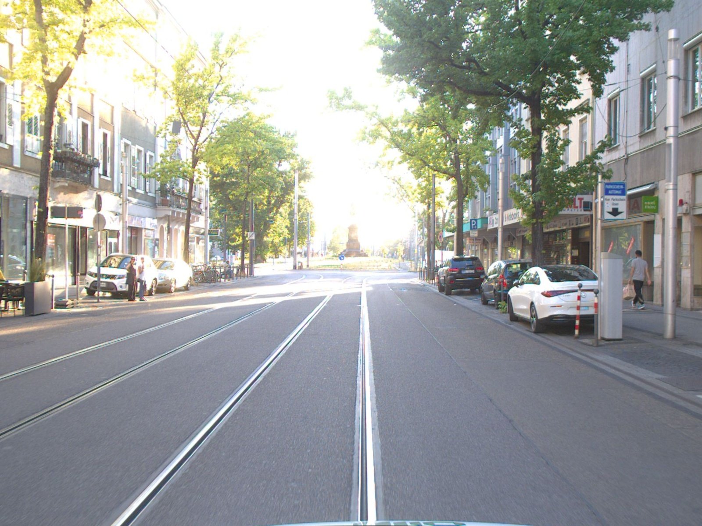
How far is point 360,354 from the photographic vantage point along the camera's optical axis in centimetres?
1152

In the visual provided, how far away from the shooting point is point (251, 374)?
9563 millimetres

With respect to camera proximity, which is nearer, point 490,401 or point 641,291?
point 490,401

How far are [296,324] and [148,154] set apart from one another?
1235 inches

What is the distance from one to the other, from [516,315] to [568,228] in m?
14.7

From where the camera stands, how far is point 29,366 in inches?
392

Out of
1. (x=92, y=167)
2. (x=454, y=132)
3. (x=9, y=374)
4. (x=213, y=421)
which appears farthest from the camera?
(x=454, y=132)

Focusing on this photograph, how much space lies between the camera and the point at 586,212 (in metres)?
28.6

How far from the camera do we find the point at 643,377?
9.91 meters

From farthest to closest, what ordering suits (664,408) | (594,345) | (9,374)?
(594,345)
(9,374)
(664,408)

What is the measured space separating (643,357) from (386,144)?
27545 mm

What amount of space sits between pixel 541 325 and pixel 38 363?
414 inches

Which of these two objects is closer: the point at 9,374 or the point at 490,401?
the point at 490,401

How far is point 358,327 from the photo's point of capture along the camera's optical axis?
16.3m

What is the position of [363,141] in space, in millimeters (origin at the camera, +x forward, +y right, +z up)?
(37032, 680, 6053)

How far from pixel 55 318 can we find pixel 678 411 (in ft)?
50.6

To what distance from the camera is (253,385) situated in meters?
8.89

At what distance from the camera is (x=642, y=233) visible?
23665 mm

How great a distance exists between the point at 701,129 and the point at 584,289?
794 centimetres

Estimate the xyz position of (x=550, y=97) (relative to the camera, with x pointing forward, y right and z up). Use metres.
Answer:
(21.72, 6.18, 4.88)

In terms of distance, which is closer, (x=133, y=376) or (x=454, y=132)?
(x=133, y=376)

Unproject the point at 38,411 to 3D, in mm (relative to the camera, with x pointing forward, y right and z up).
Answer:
(7173, -3112, -1414)

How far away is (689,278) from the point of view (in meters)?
20.2
